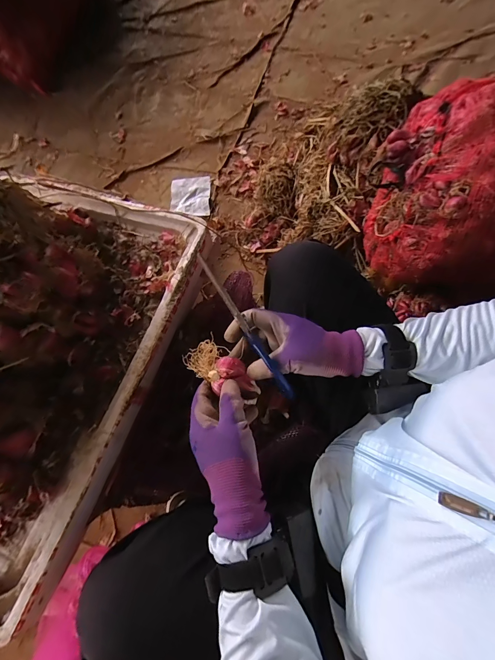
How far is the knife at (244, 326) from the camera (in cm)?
33.8
